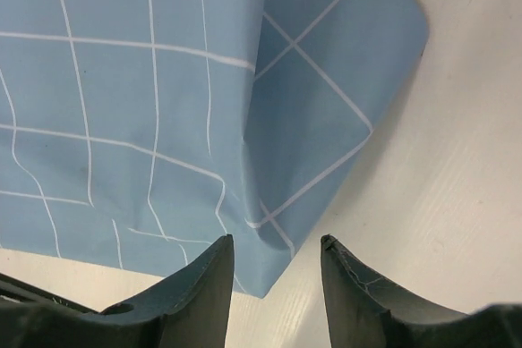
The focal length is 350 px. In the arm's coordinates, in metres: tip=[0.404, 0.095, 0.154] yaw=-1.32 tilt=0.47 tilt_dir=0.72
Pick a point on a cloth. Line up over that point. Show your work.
Cloth: at (172, 116)
Where the gripper would land: (305, 172)
Error right in the image ≈ -0.122 m
Error up in the image ≈ 0.014 m
Image right, in the arm's axes = (cos(yaw), sin(yaw)) = (cos(-1.32), sin(-1.32)) = (0.248, -0.969)
Image up, in the arm's axes = (-sin(yaw), cos(yaw)) = (0.969, 0.248)
Move = error right * image right + error up * image up = -0.122 * (0.248, -0.969) + 0.014 * (0.969, 0.248) = (-0.017, 0.122) m
Target = tip + move = (0.404, 0.095) + (-0.017, 0.122) = (0.387, 0.217) m
Distance to move = sqrt((-0.017)^2 + 0.122^2) = 0.123 m
Already lined up (within 0.02 m)? 0.123 >= 0.02, so no
